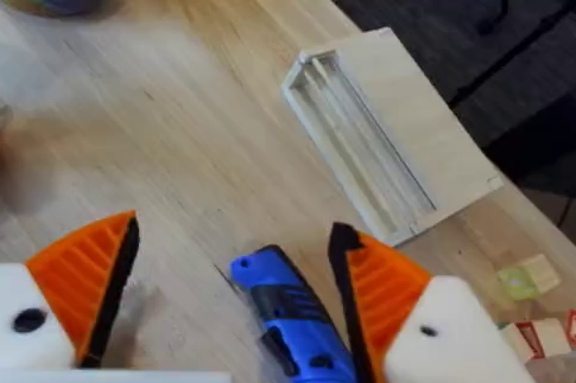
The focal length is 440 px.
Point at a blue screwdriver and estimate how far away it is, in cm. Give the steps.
Location: (301, 334)
Opposite edges: (274, 357), (333, 324)
Span in pixels = sqrt((333 - 274)^2 + (357 - 324)^2) = 68 px
Real span: about 4.7 cm
Depth = focal length * real span / span in pixels = 440 * 4.7 / 68 = 30.4 cm
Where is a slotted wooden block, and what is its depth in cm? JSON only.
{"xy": [386, 131], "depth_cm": 37.1}
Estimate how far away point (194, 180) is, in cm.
36.1
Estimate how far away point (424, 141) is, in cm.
37.5
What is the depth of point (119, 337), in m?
0.299
